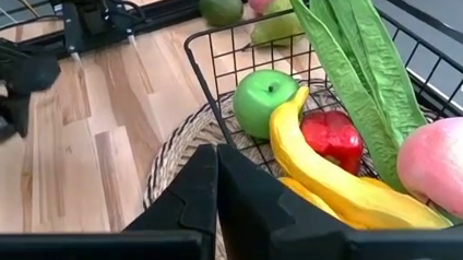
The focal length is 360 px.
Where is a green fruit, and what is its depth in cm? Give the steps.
Location: (268, 87)
Opposite edges: (242, 129), (277, 71)
Span in the image = √((277 − 242)² + (129 − 71)²) = 68 px
Physical span ≈ 7.8 cm
Distance from the camera = focal length × physical span ÷ span in the image = 360 × 7.8 ÷ 68 = 41.3 cm
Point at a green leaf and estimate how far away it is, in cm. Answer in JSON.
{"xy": [367, 117], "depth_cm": 34.4}
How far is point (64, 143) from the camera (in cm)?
49.2
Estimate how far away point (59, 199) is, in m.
0.425
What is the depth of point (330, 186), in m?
0.301
